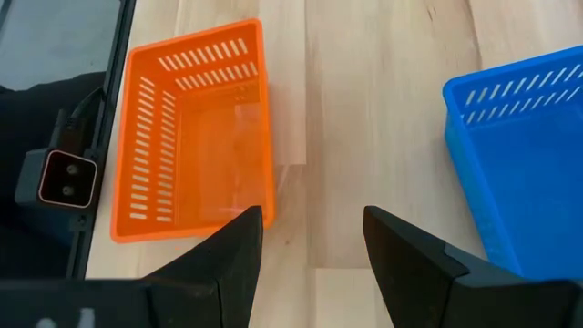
In screen terms, is the orange basket seen at <195, 172> up or down from the blue basket seen at <515, 110>?
down
Looking at this image, is the orange basket seen at <195, 172> placed to the right or the left of the blue basket seen at <515, 110>?
left
